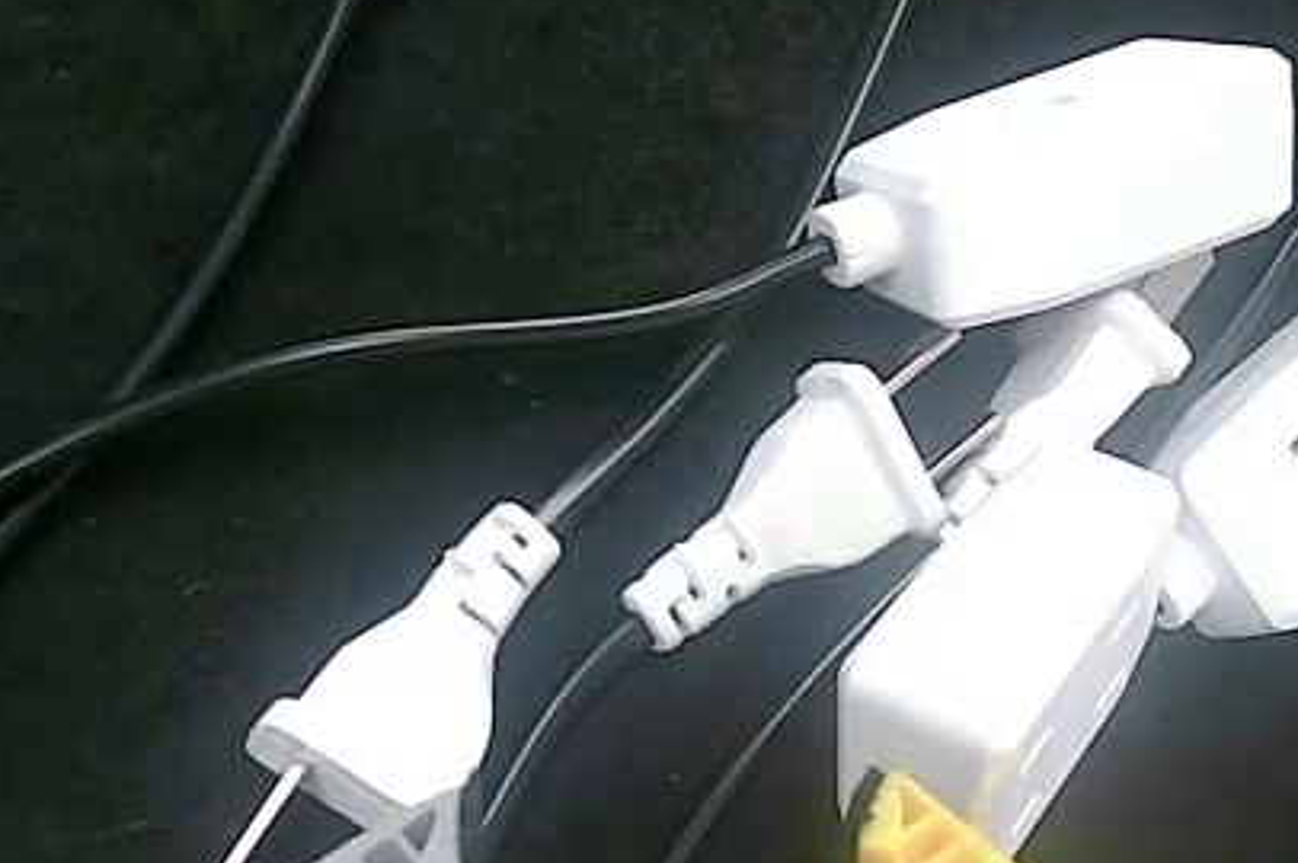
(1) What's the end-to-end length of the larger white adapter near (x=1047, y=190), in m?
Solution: Roughly 0.057 metres.
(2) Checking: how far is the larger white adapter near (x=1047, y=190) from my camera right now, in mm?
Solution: Roughly 167 millimetres.
